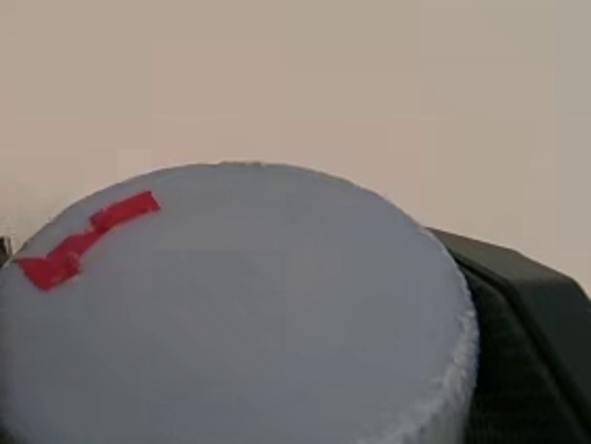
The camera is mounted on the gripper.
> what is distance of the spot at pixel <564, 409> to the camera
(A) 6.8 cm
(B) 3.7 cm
A
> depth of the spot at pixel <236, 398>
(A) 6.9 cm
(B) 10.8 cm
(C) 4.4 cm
A
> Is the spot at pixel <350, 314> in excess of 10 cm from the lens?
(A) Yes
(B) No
B
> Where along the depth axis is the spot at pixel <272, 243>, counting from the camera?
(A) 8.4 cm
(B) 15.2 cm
A
